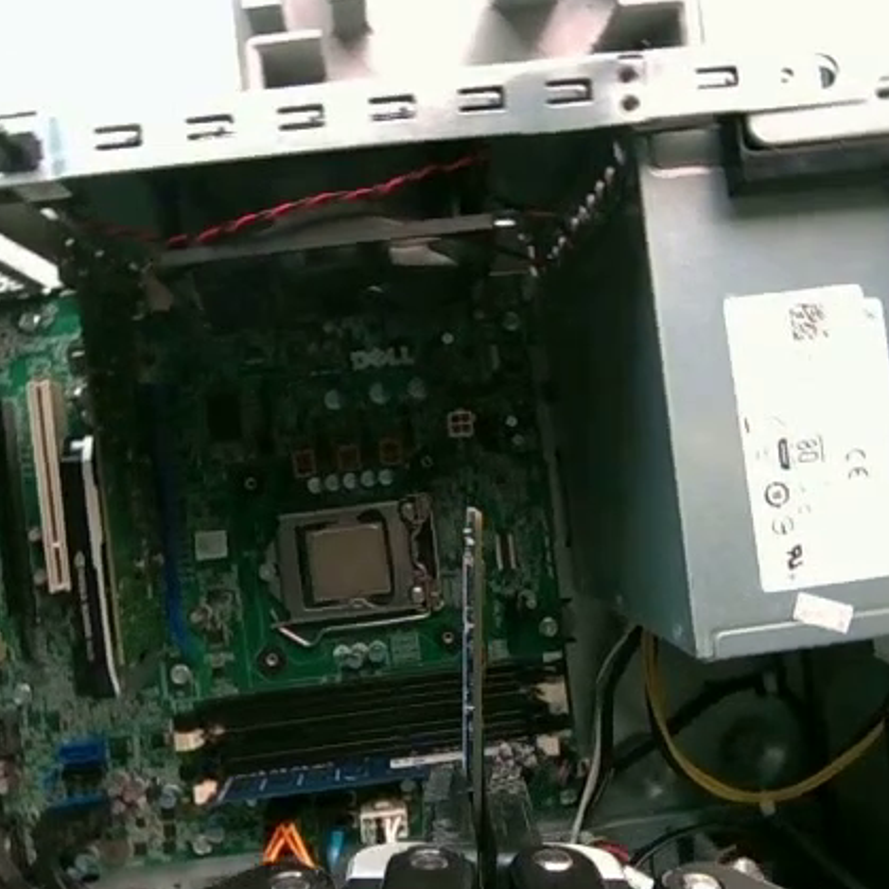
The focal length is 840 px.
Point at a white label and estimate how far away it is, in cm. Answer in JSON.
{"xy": [809, 346], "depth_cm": 22.1}
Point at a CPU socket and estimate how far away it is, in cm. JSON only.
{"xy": [361, 563], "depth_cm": 35.2}
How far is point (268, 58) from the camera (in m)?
0.33
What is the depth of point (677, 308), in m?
0.22
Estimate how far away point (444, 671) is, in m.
0.35
